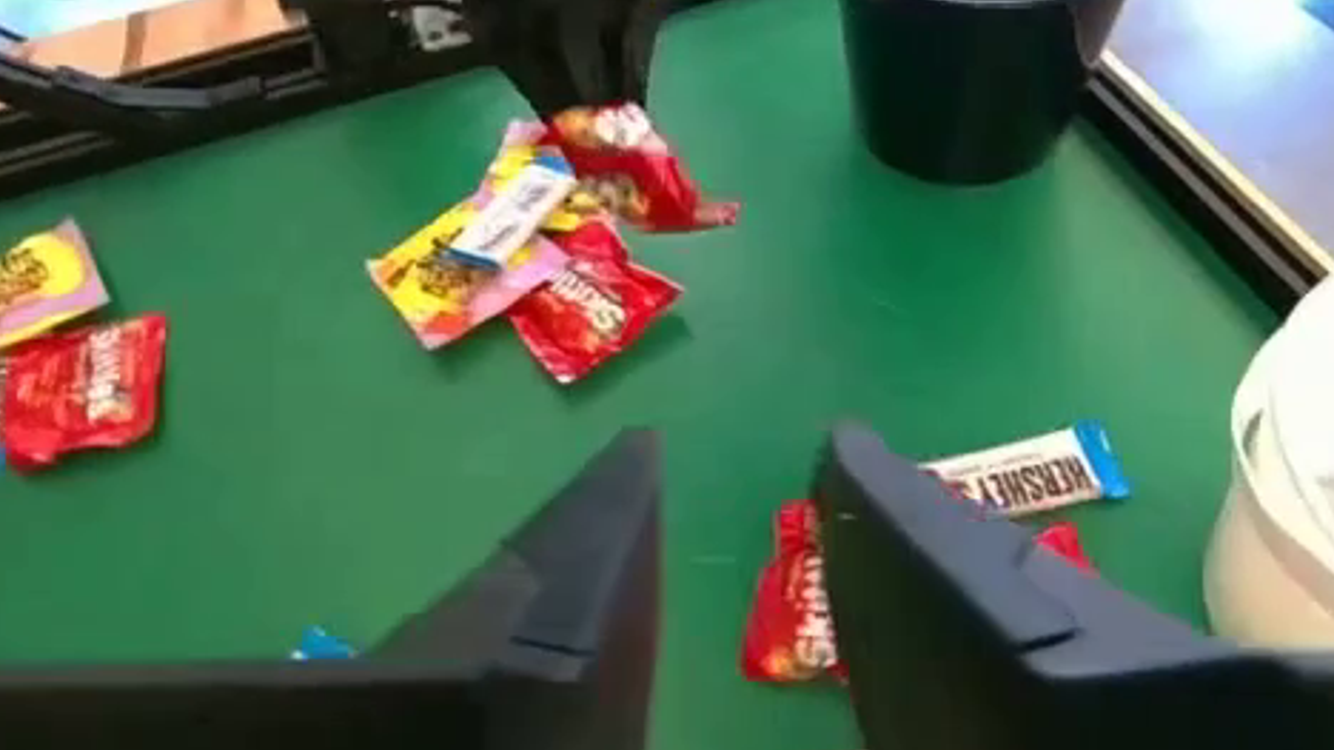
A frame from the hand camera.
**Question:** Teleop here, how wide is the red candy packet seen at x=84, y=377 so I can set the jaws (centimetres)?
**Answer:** Just about 7.4 cm.

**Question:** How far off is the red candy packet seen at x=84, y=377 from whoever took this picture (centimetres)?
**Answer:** The camera is 44.4 cm from the red candy packet seen at x=84, y=377.

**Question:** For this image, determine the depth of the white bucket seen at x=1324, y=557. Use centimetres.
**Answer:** I'd estimate 22.8 cm.

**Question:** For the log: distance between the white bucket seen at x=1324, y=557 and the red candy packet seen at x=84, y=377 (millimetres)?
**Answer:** Just about 494 mm.

